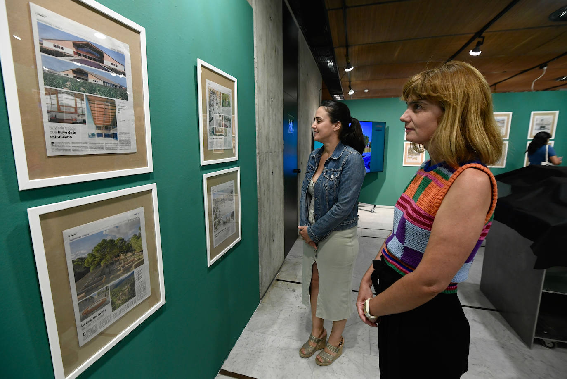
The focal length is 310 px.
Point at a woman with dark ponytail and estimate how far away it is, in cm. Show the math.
Pixel: (329, 227)
Endpoints: (322, 364), (338, 103)
Size in pixels = √((338 − 322)² + (364 − 103)²) = 261 px
Real size ≈ 142.2 cm
Depth = focal length × real size / size in pixels = 310 × 142.2 / 261 = 168.9 cm
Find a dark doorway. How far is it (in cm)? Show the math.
Pixel: (290, 129)
Endpoints: (283, 1), (285, 256)
Size in pixels = √((285 − 283)² + (256 − 1)²) = 255 px
Real size ≈ 261.4 cm
Depth = focal length × real size / size in pixels = 310 × 261.4 / 255 = 317.8 cm
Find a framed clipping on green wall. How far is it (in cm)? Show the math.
Pixel: (217, 115)
Endpoints: (212, 66), (220, 161)
Size in pixels = √((220 − 212)² + (161 − 66)²) = 95 px
Real size ≈ 48.4 cm
Depth = focal length × real size / size in pixels = 310 × 48.4 / 95 = 157.9 cm
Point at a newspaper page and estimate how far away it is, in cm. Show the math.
Pixel: (83, 87)
Endpoints: (55, 13), (105, 153)
Size in pixels = √((105 − 55)² + (153 − 13)²) = 149 px
Real size ≈ 44.5 cm
Depth = focal length × real size / size in pixels = 310 × 44.5 / 149 = 92.6 cm
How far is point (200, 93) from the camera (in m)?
1.403
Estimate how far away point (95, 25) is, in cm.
95.1
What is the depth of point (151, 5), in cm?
113.5
